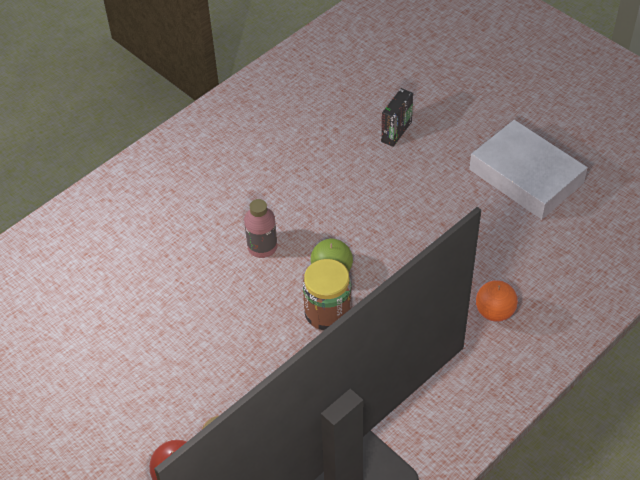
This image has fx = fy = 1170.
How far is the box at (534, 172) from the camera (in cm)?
216.1
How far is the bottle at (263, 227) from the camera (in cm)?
202.8
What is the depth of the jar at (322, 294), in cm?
191.7
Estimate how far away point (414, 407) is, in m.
1.879
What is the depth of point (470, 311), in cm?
199.2
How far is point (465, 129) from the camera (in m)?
2.255
